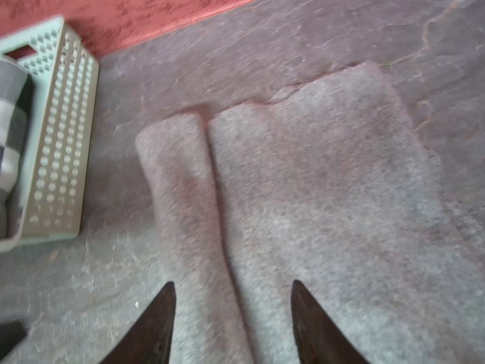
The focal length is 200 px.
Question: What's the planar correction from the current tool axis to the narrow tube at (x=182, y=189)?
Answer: left by 5.5 centimeters, then down by 2.4 centimeters

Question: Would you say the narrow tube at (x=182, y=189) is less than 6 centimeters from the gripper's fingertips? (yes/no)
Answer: no

